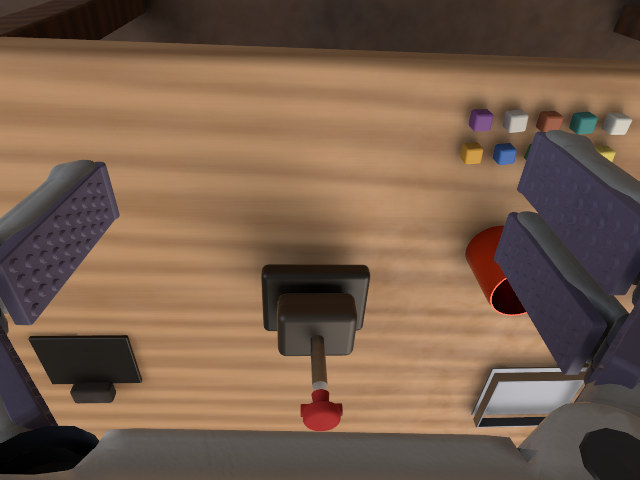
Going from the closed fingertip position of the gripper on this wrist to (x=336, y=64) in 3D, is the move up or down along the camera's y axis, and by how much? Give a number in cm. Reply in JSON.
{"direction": "up", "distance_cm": 16.0}

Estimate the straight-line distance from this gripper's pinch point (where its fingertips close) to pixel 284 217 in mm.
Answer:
398

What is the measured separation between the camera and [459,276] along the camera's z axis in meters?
0.599

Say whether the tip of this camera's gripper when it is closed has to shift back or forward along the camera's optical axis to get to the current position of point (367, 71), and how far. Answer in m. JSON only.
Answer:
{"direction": "forward", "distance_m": 0.298}

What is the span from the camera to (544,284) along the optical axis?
113 millimetres

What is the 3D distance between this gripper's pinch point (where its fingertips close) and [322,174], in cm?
36.9

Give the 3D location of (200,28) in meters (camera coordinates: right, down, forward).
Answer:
(-0.307, -0.544, 1.099)

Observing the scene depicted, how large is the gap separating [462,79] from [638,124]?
0.709 feet

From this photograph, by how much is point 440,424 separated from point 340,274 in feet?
1.644

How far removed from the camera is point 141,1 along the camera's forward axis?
1.028 metres

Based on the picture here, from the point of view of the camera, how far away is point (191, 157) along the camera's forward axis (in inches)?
18.60

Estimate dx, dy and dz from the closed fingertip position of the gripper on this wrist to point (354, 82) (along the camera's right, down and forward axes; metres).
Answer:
(0.037, -0.146, 0.303)

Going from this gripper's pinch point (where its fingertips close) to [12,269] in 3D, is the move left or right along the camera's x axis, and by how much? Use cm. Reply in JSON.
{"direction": "left", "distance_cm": 6.1}

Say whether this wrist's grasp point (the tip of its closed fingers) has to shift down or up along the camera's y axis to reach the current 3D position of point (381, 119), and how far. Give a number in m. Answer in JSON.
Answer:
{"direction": "up", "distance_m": 0.115}

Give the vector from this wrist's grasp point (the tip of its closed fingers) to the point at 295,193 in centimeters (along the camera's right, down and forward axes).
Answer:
(-2.7, -4.1, 37.7)

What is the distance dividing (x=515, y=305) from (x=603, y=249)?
1.592 ft

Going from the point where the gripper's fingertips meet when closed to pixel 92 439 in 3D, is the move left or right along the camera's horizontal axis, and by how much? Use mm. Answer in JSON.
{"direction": "left", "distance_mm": 26}

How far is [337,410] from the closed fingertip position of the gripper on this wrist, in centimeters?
32.3

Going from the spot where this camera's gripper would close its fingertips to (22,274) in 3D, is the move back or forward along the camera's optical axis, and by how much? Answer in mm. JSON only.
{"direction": "back", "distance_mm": 39}

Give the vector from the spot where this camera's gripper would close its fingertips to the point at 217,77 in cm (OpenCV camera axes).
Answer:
(-10.0, -14.7, 29.4)
